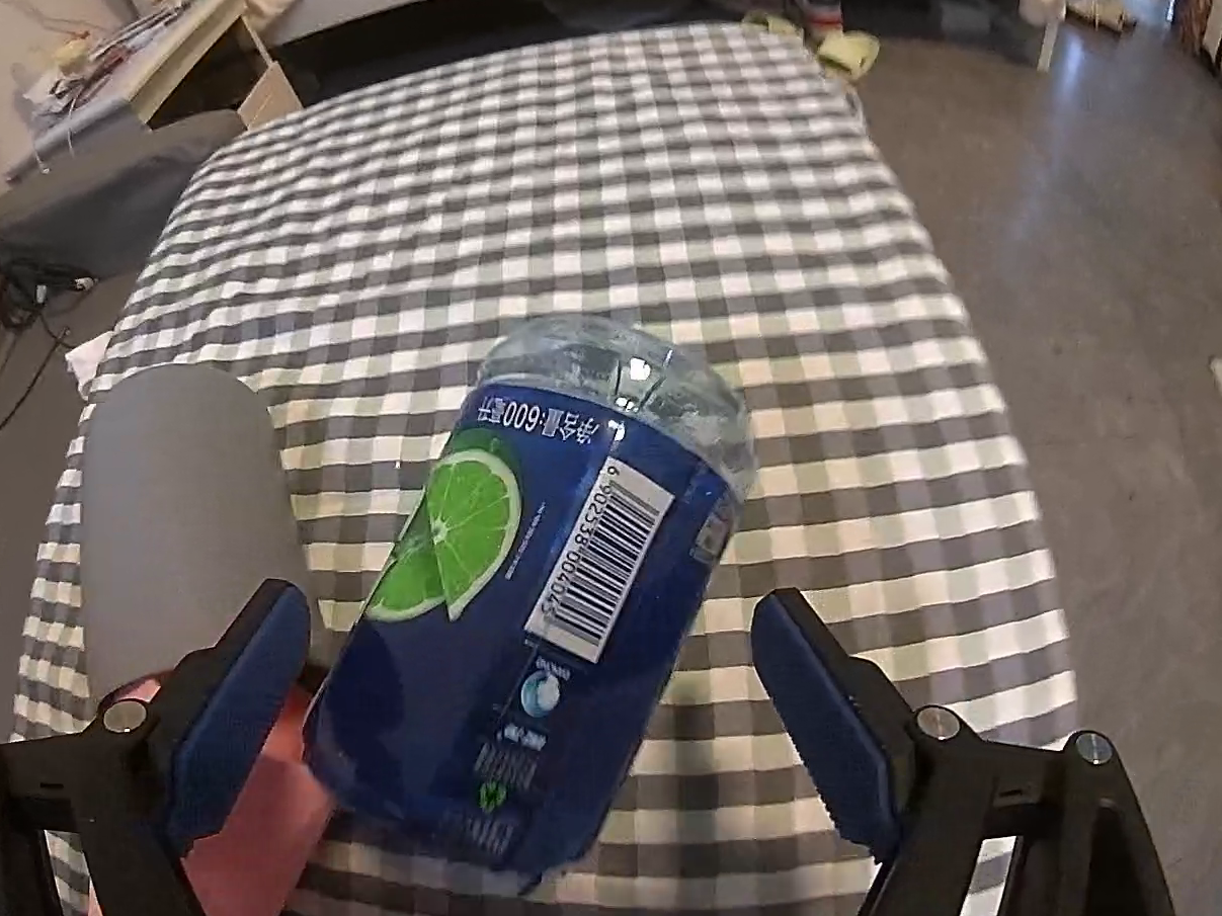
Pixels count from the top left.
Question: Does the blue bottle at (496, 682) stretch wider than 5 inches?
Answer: no

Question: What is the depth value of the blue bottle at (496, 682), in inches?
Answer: 4 inches

